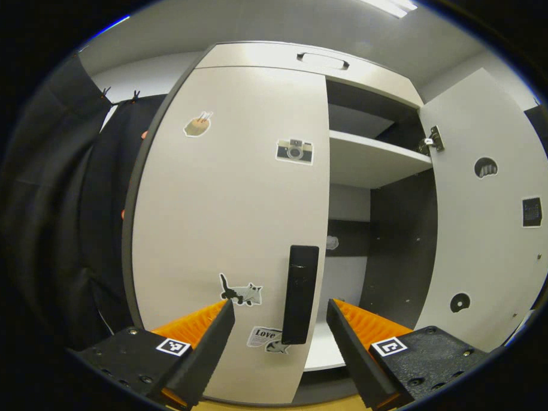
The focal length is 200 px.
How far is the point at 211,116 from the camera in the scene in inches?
9.60

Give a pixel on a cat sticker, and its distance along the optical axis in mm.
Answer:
[242,292], 210 mm

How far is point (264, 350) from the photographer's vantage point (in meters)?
0.199

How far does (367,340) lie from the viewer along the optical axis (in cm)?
7.0

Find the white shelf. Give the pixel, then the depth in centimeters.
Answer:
(374,160), 33.2 centimeters

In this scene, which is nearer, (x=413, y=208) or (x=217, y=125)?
(x=217, y=125)

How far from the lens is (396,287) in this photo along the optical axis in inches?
14.49

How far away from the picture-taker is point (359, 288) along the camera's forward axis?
0.532 metres

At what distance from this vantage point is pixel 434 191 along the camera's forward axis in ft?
0.948

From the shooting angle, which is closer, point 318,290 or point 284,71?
point 318,290

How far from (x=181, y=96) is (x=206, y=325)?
352 mm

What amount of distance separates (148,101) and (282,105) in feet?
2.690

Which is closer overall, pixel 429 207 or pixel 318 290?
pixel 318 290

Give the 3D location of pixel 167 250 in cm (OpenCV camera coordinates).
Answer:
(-13.4, 6.3, 20.8)

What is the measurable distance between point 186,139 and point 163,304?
26.0cm

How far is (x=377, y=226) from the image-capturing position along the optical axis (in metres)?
0.510

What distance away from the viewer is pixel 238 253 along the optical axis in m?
0.217

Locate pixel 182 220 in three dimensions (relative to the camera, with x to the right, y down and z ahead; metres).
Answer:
(-0.113, 0.021, 0.216)

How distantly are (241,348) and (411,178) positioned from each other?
0.514 meters
